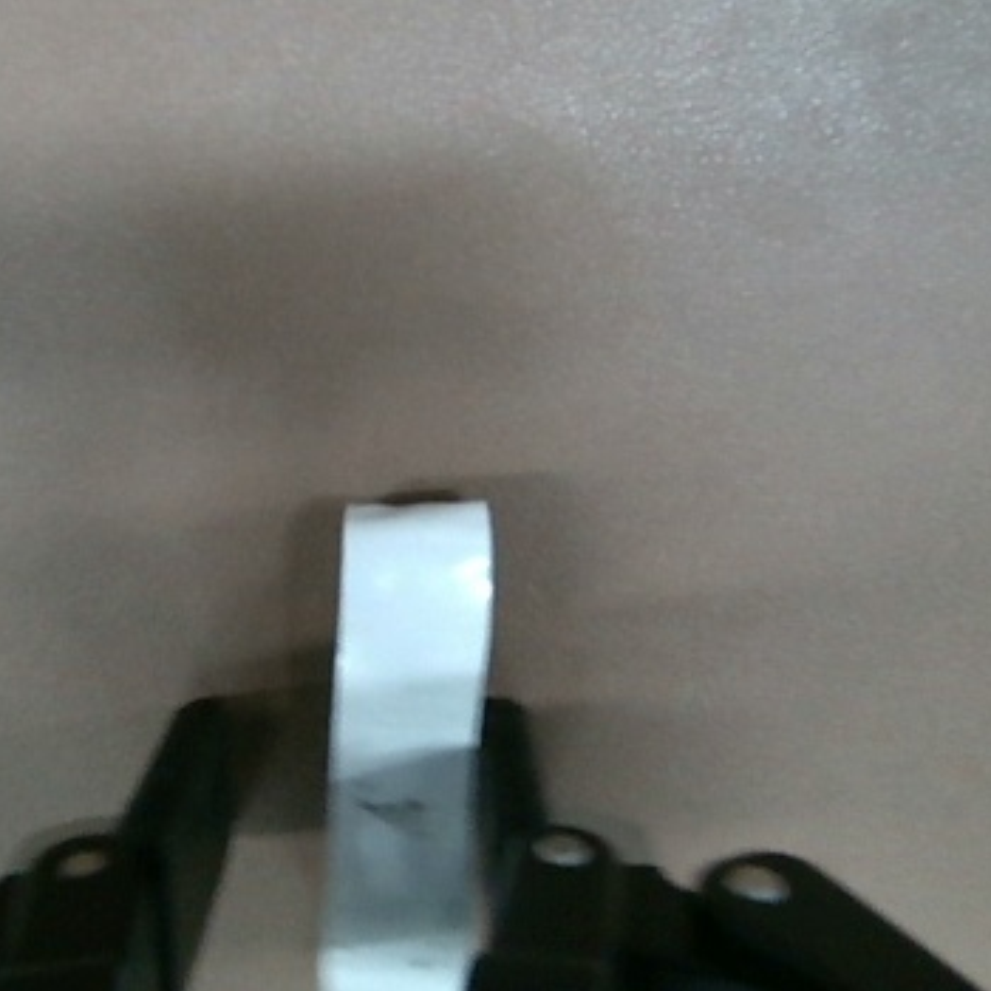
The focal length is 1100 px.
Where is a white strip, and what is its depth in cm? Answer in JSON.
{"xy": [414, 613], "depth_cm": 13.5}
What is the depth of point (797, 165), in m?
0.139
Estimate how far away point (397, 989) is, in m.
0.143
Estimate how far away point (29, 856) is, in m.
0.158
